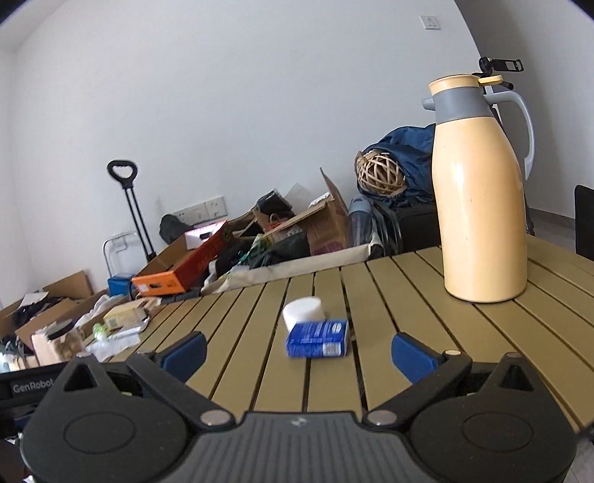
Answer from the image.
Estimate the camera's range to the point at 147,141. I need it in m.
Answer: 1.180m
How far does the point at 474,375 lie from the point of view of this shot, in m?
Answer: 0.072m
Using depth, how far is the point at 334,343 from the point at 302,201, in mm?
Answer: 796mm
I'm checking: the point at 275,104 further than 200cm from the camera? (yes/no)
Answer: No
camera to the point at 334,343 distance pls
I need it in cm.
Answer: 31.9cm
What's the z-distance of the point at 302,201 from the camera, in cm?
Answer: 106.7cm
